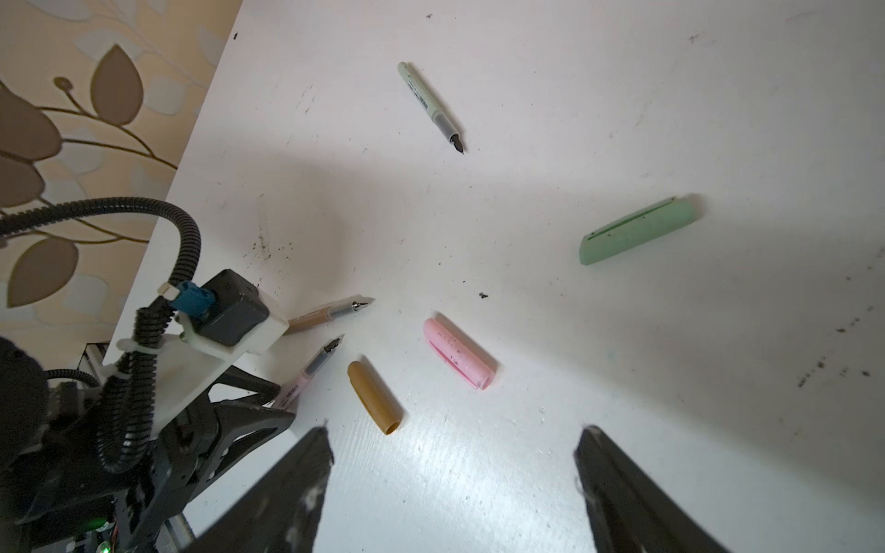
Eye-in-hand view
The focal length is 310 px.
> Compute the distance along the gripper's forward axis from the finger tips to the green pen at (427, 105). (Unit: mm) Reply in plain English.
Depth-wise, along the approach, the green pen at (427, 105) lies in front of the fingers by 236 mm.
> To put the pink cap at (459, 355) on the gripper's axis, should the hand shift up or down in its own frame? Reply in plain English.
In the gripper's frame, the vertical direction toward the pink cap at (459, 355) is down.
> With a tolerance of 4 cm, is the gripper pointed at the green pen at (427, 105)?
no
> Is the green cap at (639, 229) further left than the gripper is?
no
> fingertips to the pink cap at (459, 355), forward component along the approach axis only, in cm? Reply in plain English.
Projected onto the approach axis, the distance from the fingertips to the pink cap at (459, 355) comes to 9.3 cm.
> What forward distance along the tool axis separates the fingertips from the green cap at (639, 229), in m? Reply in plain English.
Along where the gripper points, the separation between its tips and the green cap at (639, 229) is 0.101 m.
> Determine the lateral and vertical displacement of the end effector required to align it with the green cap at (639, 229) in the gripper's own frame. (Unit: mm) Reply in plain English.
Aligning the claw with the green cap at (639, 229) in the gripper's frame takes 103 mm to the right and 30 mm up.
